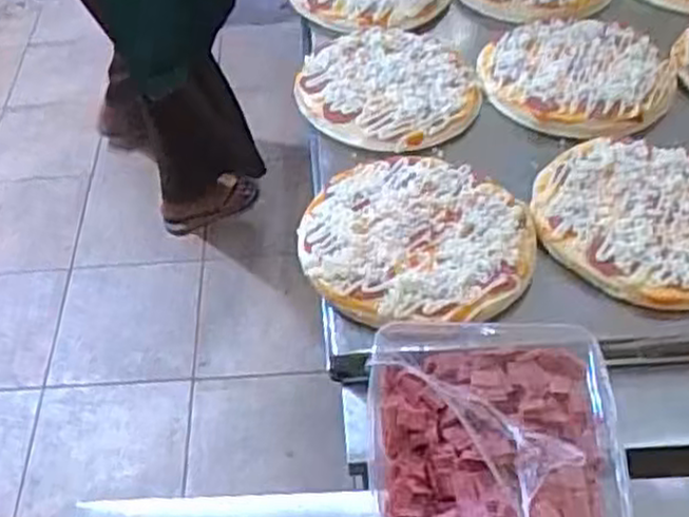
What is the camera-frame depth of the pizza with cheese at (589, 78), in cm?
85.6
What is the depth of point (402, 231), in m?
0.682
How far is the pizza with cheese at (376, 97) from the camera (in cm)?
85.8
